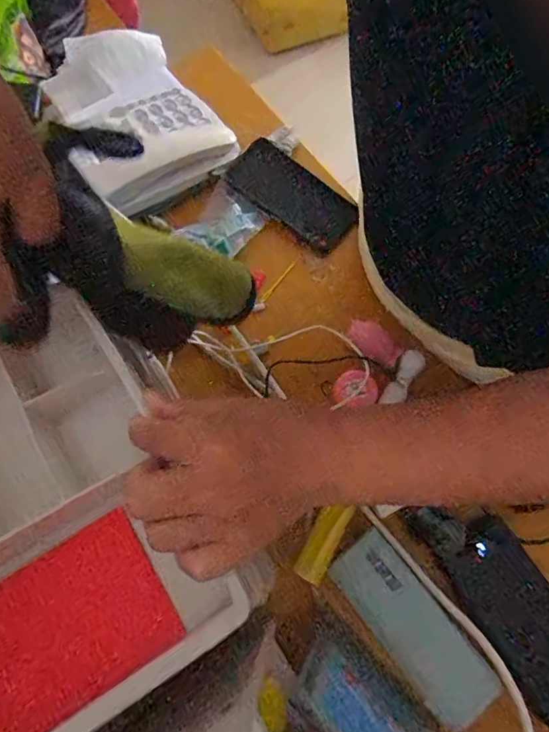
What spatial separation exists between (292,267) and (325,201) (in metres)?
0.10

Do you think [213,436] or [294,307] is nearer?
[213,436]

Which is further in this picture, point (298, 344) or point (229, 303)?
point (298, 344)

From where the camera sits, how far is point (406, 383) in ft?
1.62

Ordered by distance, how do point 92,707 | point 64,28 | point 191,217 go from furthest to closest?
point 64,28 → point 191,217 → point 92,707

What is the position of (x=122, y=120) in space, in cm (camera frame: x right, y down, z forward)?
(-19.7, -31.8, 60.1)

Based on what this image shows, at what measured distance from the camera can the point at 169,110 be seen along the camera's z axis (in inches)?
24.52

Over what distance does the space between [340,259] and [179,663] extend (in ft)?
1.50

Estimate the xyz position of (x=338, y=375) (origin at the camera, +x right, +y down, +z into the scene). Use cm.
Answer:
(6.8, 1.0, 49.9)

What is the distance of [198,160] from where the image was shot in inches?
22.79

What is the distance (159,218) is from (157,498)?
1.423ft

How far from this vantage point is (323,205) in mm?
587

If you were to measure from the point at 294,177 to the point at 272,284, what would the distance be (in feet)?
0.48

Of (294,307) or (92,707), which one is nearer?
(92,707)

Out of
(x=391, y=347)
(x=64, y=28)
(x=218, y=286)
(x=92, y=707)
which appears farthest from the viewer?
(x=64, y=28)

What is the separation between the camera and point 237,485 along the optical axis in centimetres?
24.7

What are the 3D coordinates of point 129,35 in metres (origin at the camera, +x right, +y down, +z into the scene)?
(-0.324, -0.739, 1.032)

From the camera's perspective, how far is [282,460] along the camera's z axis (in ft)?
0.83

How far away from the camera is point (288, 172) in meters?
0.59

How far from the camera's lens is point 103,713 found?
8.44 inches

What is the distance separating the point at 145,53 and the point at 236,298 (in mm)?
931

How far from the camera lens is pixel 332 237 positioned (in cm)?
58.4

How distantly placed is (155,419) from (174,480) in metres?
0.04
